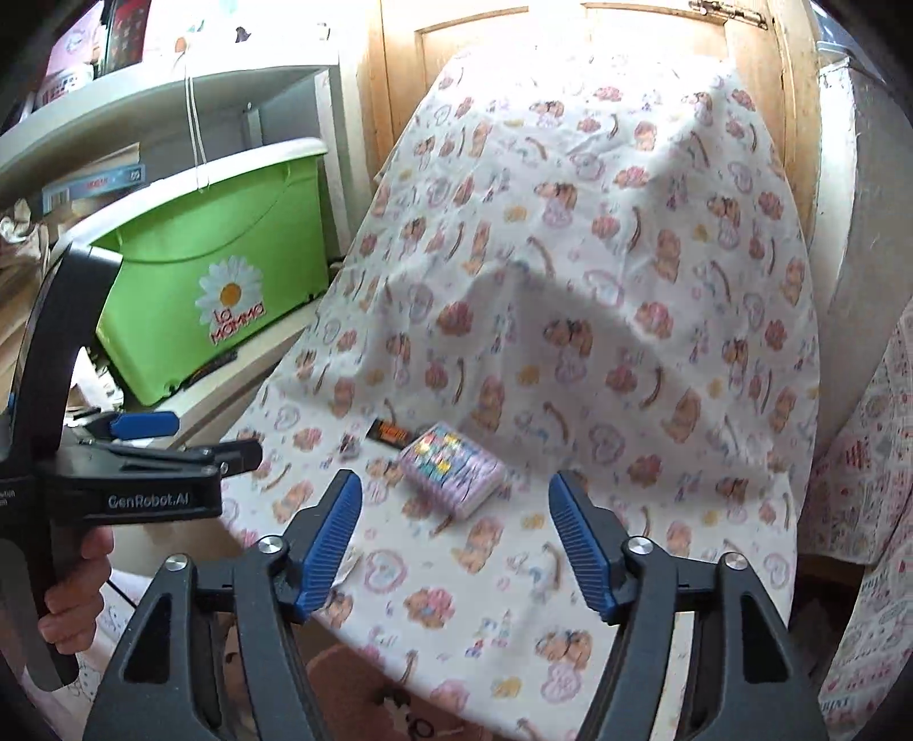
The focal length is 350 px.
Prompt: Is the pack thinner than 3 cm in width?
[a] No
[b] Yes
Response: a

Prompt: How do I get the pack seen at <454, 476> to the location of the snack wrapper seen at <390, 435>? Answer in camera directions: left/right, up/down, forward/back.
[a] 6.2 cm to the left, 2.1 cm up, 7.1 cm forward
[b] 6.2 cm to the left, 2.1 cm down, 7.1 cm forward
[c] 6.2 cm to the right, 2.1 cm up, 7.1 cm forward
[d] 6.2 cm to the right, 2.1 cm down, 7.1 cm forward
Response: a

